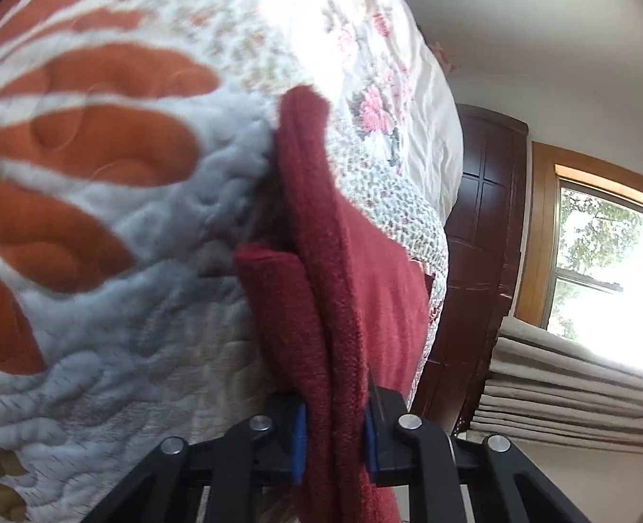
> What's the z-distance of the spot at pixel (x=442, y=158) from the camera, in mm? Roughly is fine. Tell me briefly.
It's roughly 966 millimeters from the lens.
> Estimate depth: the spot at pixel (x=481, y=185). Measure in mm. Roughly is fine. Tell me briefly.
The spot at pixel (x=481, y=185) sits about 1217 millimeters away.
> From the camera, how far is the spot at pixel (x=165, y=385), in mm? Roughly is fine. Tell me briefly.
Its depth is about 112 millimeters.
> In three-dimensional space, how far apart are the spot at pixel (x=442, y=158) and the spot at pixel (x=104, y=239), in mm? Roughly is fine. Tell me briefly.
It's about 1092 millimeters.
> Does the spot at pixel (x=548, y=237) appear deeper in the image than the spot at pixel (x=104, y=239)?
yes
